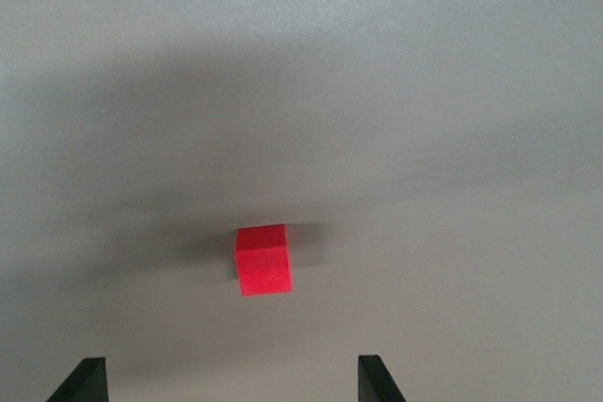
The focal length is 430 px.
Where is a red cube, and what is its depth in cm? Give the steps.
Location: (262, 258)
Edges: (259, 227), (266, 293)
Apparent size = √((266 − 259)² + (293 − 227)²) = 66 px
Real size ≈ 4.6 cm
Depth = focal length × real size / apparent size = 430 × 4.6 / 66 = 30.0 cm
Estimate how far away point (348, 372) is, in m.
0.363
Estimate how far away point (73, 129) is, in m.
0.281
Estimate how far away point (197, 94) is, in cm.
27.2
